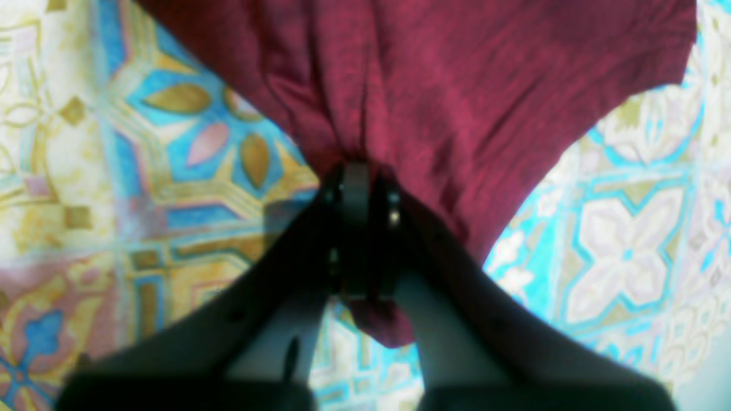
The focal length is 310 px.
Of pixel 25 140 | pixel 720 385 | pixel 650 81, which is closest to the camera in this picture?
pixel 25 140

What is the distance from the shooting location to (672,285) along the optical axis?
177 mm

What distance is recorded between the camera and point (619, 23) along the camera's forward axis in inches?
5.23

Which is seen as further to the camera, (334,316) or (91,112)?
(334,316)

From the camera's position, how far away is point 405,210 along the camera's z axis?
9.1 cm

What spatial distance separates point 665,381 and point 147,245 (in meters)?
0.30

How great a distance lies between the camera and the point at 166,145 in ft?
0.33

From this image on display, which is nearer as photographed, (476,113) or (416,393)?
(476,113)

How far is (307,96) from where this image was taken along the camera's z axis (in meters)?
0.10

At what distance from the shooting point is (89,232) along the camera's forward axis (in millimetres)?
100

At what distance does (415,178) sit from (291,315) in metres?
0.07

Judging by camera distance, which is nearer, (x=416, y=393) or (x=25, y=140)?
(x=25, y=140)

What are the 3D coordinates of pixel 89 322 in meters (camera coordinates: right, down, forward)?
(-0.094, 0.040, 0.106)

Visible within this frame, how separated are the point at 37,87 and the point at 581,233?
0.21 meters

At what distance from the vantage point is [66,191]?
96 millimetres

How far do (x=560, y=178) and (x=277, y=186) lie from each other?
4.89 inches

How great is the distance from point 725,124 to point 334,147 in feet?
0.68

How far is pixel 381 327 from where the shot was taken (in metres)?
0.13

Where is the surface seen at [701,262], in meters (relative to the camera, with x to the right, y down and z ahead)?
(0.196, 0.033, 0.179)

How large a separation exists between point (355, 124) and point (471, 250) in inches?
2.80

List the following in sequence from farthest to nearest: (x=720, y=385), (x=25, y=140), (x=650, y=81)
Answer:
(x=720, y=385) > (x=650, y=81) > (x=25, y=140)

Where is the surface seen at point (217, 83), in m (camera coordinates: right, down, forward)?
(-0.047, -0.040, 0.100)

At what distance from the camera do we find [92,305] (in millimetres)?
105
